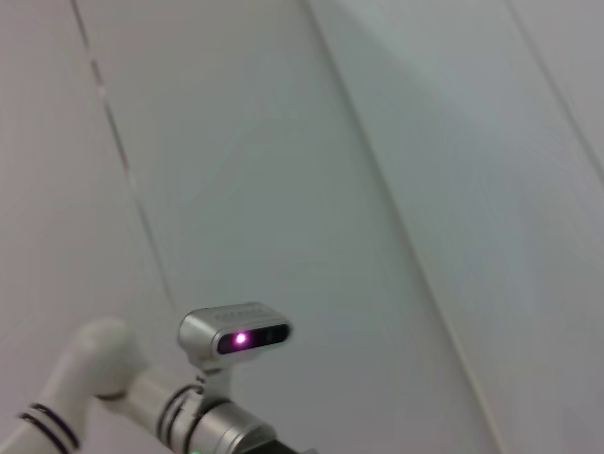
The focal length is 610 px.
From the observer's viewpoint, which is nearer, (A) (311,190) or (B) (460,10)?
(B) (460,10)

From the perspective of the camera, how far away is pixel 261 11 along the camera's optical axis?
1067mm

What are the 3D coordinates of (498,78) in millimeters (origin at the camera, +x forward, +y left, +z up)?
(767, -248, 187)

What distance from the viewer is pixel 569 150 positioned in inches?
27.19

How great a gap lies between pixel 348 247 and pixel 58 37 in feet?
1.842

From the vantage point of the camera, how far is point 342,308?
3.253ft

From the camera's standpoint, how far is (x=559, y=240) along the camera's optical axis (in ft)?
2.424

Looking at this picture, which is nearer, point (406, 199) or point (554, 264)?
point (554, 264)

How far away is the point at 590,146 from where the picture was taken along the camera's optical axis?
2.170 feet

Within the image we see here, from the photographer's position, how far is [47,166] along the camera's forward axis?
92.2cm

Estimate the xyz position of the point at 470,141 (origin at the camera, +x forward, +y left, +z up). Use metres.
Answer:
(0.852, -0.237, 0.120)

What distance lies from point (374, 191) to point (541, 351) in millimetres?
392

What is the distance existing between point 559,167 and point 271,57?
541 millimetres

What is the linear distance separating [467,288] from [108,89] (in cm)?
63.6

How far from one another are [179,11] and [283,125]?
25.1 cm

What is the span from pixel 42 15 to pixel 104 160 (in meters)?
0.243

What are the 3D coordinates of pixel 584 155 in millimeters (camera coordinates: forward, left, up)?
(673, -312, 79)

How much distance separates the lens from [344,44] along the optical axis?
107.1 cm

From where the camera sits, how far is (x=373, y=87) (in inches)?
40.97

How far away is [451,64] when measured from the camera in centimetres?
84.1
